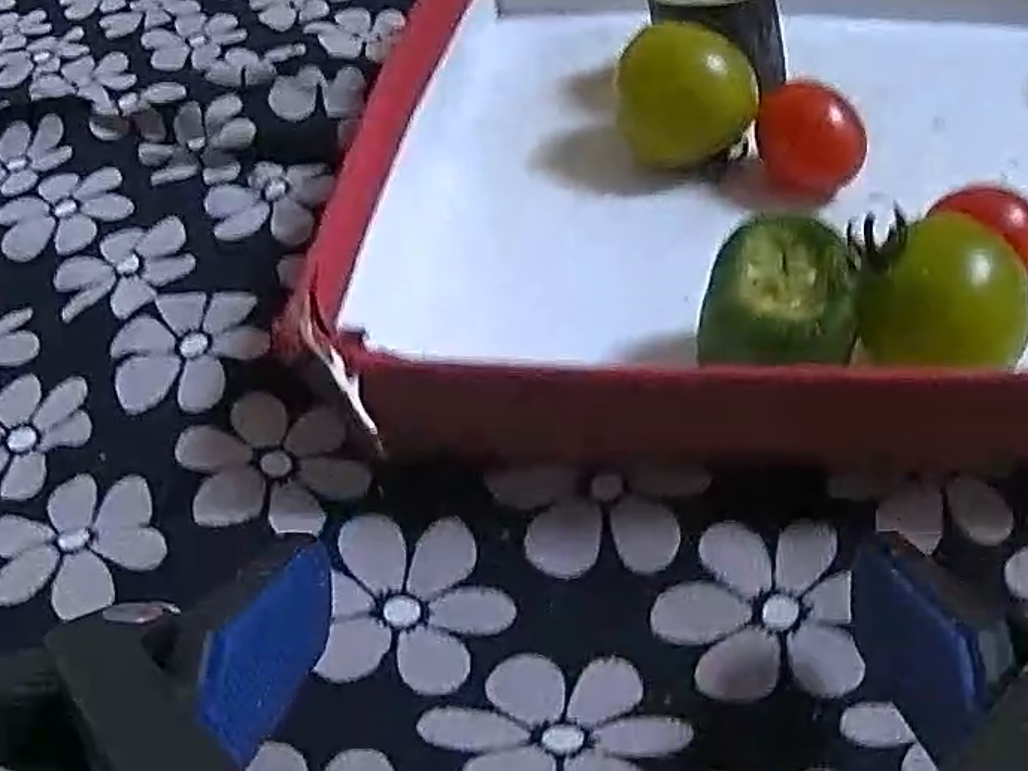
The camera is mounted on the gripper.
Input: Estimate the distance that separates the red-rimmed tray at x=500, y=285 and the green tomato at x=682, y=90. A rough figure will do.
Output: Around 6 centimetres
Input: the green tomato at x=682, y=90 how wide
A rough figure will do.
Output: Around 3 centimetres
Input: How far is the green tomato at x=682, y=90 from me, looking through this camera? A rough figure will do.
Output: Around 26 centimetres
